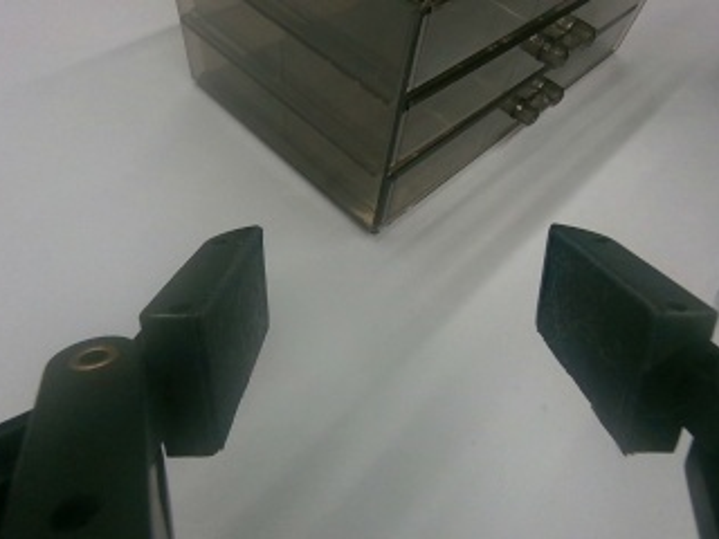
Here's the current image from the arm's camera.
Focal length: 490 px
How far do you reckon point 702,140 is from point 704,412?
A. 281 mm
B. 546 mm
A
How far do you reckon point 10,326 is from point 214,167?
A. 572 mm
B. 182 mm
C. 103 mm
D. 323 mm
C
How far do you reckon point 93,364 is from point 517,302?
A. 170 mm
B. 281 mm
A
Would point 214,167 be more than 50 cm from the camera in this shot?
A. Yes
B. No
B
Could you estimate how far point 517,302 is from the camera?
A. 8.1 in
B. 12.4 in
A
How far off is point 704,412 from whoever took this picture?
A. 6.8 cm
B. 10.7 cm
A
